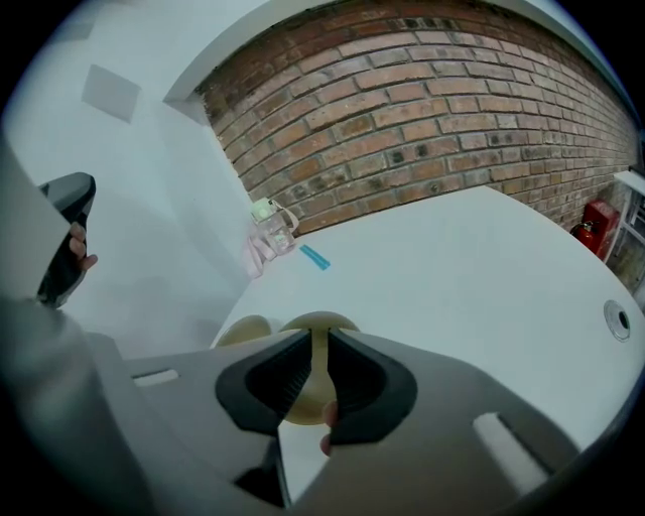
**Question:** which is nearer, the spot at (245, 200) or the spot at (247, 292)
a. the spot at (245, 200)
b. the spot at (247, 292)
**Answer:** b.

**Question:** The spot at (452, 208) and the spot at (416, 281): which is further from the camera?
a. the spot at (452, 208)
b. the spot at (416, 281)
**Answer:** a.

**Question:** What depth does the camera see the spot at (296, 202) at?
a. 72 cm
b. 50 cm
**Answer:** b.

**Question:** does the camera sit more than 30 cm from the spot at (371, 209)
a. Yes
b. No
**Answer:** a.

**Question:** The spot at (247, 292) to the spot at (371, 209), how far?
a. 45 cm
b. 82 cm
**Answer:** a.

**Question:** I'm wondering how far the spot at (416, 281) is from the spot at (245, 200).
a. 40 cm
b. 82 cm
c. 57 cm
d. 118 cm
**Answer:** c.

**Question:** What's the range from the camera to the spot at (353, 164)?
a. 4 cm
b. 9 cm
c. 40 cm
d. 19 cm
**Answer:** c.

**Question:** Now find how far the spot at (353, 164) is from the spot at (296, 202).
a. 22 cm
b. 11 cm
**Answer:** a.

